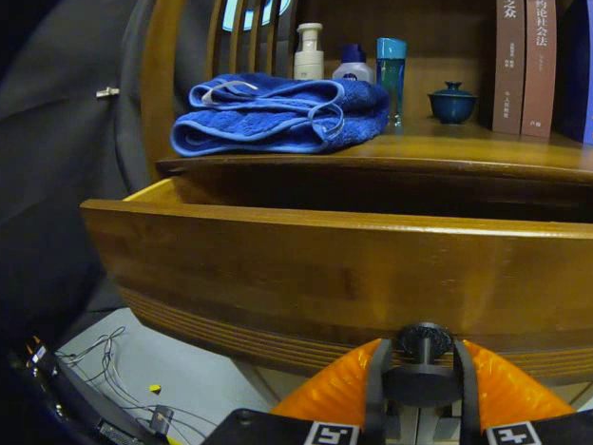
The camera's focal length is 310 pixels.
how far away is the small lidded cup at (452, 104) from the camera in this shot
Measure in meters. Maybe 0.351 m.
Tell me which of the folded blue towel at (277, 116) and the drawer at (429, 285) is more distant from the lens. The folded blue towel, by depth.
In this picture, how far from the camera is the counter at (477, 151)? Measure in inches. That's 8.1 in.
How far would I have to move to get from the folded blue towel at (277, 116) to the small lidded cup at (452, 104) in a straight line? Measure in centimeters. roughly 25.9 cm
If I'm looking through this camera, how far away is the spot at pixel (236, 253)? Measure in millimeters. It's roughly 164 mm from the lens.
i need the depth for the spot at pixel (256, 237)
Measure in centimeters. The spot at pixel (256, 237) sits about 15.3 cm away.
